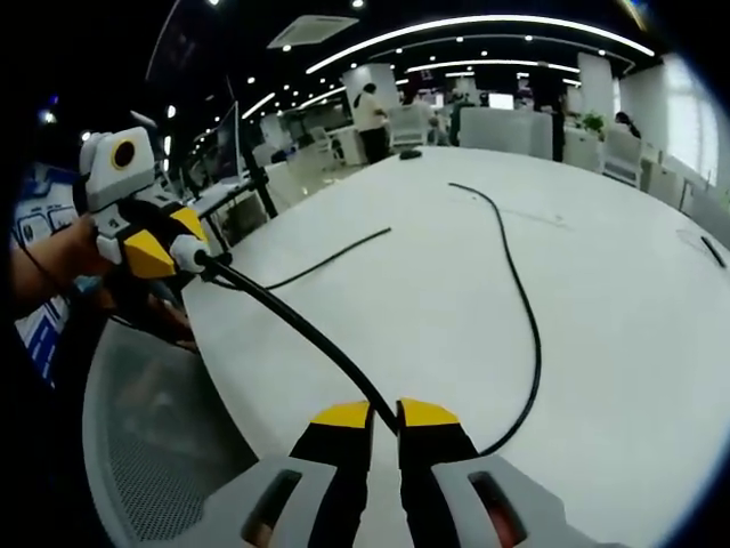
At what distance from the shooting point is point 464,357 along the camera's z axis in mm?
231

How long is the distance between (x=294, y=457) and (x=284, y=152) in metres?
5.869

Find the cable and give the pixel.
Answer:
(341,363)

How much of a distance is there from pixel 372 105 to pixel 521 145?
9.319 ft

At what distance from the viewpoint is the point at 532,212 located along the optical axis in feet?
1.366

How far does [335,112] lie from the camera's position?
4867 mm

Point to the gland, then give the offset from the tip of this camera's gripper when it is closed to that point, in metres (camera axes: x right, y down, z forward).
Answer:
(188,257), offset (-0.111, -0.077, -0.018)

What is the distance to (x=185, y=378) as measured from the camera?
0.262 metres

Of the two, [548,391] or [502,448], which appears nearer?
[502,448]

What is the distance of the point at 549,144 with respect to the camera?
2.384 feet

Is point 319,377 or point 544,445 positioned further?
point 319,377

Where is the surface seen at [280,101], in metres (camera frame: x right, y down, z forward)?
(-2.435, -4.665, 4.485)

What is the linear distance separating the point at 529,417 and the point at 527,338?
0.092 metres

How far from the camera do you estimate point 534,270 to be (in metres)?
0.299

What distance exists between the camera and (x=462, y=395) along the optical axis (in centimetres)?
20.1

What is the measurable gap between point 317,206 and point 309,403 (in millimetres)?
571

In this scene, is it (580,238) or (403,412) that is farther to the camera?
(580,238)

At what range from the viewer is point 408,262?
0.372m

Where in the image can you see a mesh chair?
(161, 457)

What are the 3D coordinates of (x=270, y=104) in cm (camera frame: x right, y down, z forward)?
(-264.9, -454.7, 442.9)
